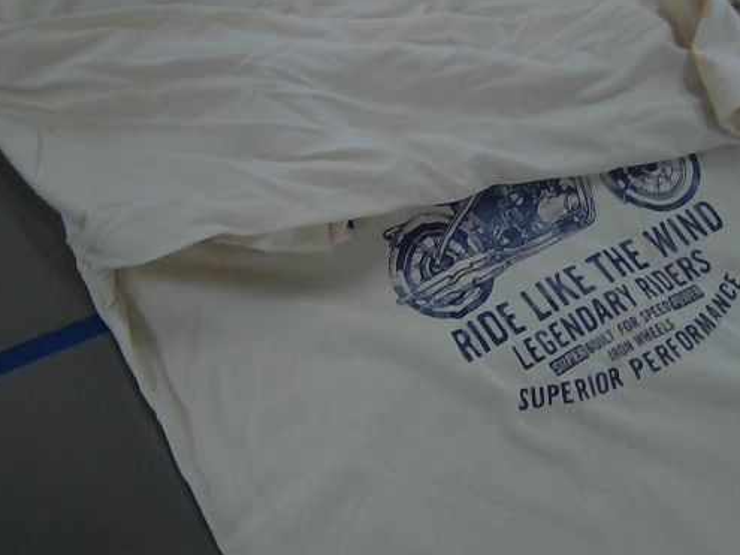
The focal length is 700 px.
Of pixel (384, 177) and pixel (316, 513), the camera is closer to pixel (316, 513).
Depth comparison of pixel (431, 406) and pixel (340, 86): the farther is pixel (340, 86).
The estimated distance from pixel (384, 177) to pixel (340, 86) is 0.06 m.
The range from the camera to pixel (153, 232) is 0.31 m.
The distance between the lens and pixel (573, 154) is 0.35 m.
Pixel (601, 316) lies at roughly 0.33 m from the camera.
